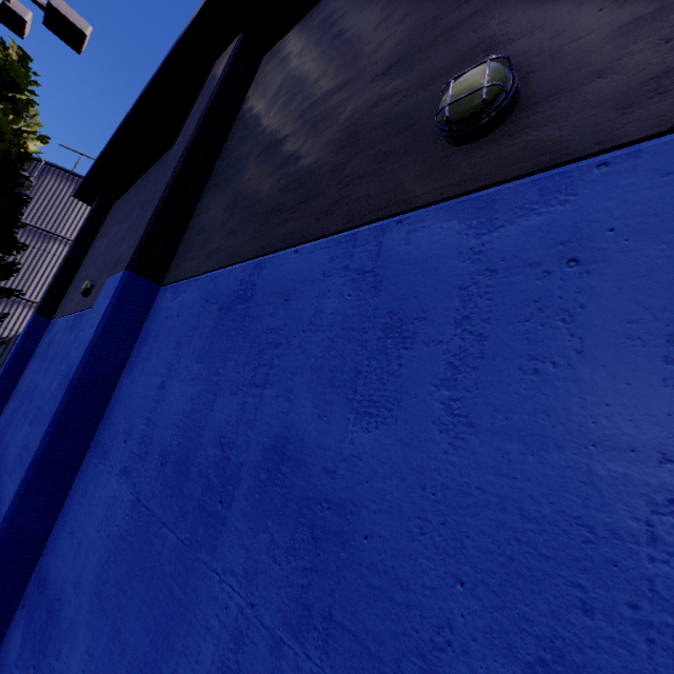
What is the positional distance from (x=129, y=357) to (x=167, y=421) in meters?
2.02

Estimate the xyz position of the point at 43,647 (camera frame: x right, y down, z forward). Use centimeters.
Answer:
(-269, 284, 309)

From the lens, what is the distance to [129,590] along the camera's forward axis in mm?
2570

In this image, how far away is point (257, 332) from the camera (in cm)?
280

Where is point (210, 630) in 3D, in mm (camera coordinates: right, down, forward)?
(-720, 1664, 1912)

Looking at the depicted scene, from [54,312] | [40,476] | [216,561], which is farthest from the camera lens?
[54,312]

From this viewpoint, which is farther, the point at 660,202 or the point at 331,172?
the point at 331,172

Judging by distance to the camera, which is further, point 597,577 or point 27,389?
point 27,389

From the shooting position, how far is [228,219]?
169 inches

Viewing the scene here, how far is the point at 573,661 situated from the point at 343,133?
3.67 metres

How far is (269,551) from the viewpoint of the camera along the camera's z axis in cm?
186

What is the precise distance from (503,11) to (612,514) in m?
3.12

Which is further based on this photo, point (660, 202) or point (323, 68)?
point (323, 68)

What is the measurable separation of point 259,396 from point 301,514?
2.97ft

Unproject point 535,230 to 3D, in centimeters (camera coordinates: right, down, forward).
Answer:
(93, -50, 158)

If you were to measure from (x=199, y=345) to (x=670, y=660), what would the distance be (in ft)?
11.4

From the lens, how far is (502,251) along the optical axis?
165 cm

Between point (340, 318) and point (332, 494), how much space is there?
1047mm

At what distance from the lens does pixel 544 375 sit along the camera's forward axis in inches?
52.1

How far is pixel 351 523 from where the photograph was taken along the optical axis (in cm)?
161

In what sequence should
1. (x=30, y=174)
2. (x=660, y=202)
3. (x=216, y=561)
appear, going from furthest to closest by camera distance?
(x=30, y=174) → (x=216, y=561) → (x=660, y=202)

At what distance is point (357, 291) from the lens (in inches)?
87.0

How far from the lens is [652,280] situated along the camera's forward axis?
1219 millimetres
